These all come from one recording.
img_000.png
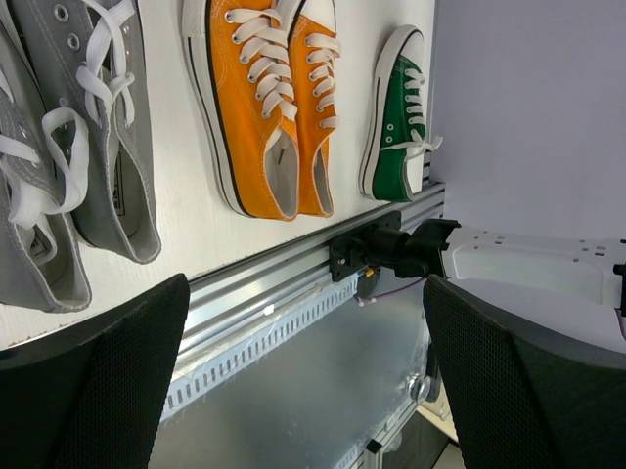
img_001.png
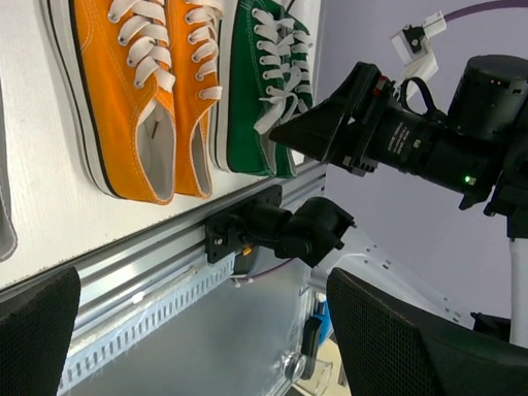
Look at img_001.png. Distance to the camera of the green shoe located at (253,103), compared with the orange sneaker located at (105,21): farther.
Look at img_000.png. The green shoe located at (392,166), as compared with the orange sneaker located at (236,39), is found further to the right in the image.
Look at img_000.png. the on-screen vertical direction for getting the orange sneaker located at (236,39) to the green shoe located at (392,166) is down
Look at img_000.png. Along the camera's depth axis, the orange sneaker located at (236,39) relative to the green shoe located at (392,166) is closer.
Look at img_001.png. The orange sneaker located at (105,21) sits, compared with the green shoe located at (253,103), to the left in the photo.
